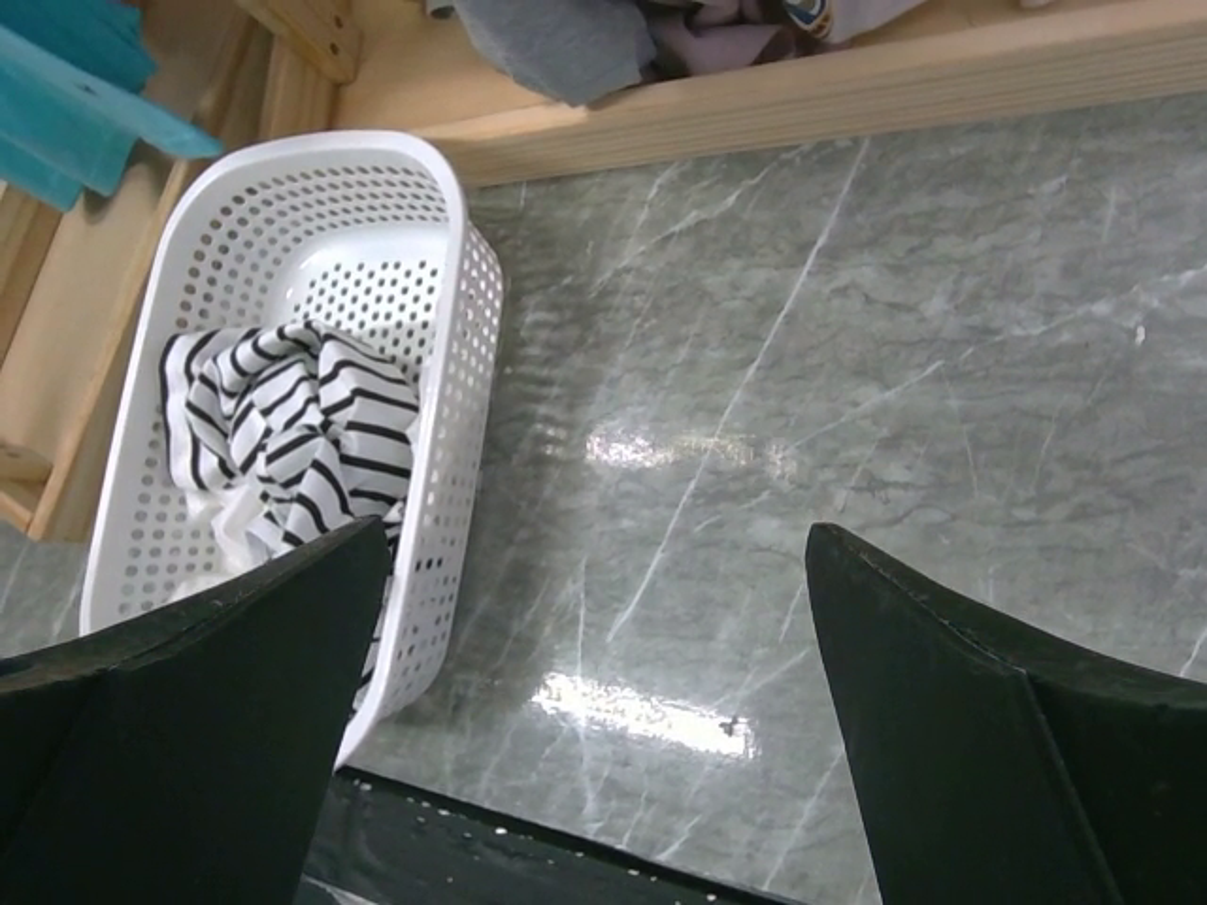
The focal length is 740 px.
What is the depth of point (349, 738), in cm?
35.6
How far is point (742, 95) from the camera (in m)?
0.376
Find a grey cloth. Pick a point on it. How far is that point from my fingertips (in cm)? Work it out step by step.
Where the fingertips would meet: pixel (591, 541), depth ≈ 14.9 cm
Grey cloth: pixel (576, 51), depth ≈ 35.7 cm
Forward = object depth - fingertip depth = 35.7 - 14.9 = 20.8 cm
Right of the fingertips ≈ -1.5 cm
Down from the fingertips ≈ -21.1 cm
Total distance = sqrt(forward^2 + right^2 + down^2) = sqrt(20.8^2 + (-1.5)^2 + (-21.1)^2) = 29.7 cm
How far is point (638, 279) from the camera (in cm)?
43.6
